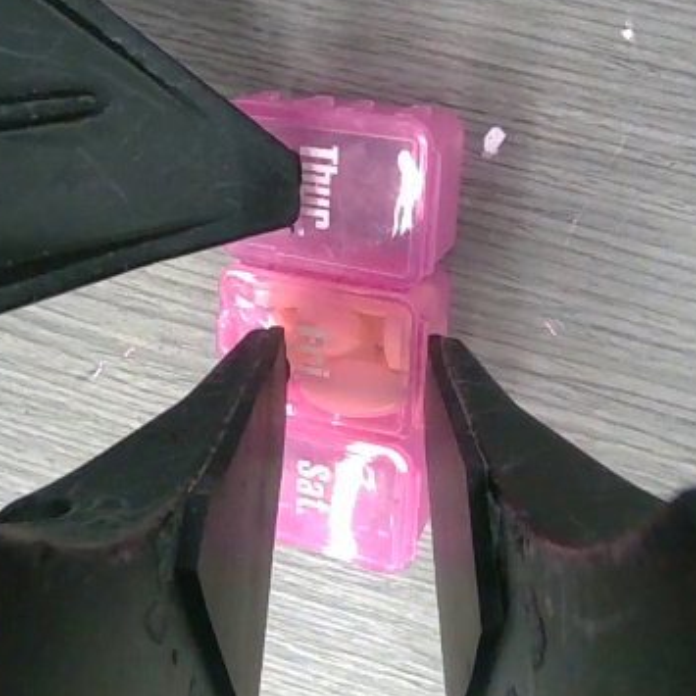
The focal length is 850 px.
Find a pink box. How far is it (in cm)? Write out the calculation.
Position in the image: (371, 236)
Opposite edges: (336, 276), (352, 103)
Size in pixels = √((352 - 336)² + (276 - 103)²) = 174 px
Physical size ≈ 2.8 cm
Distance from the camera = focal length × physical size / size in pixels = 850 × 2.8 / 174 = 13.7 cm
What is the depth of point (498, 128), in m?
0.144
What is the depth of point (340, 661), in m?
0.193
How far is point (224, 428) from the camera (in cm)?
10.0
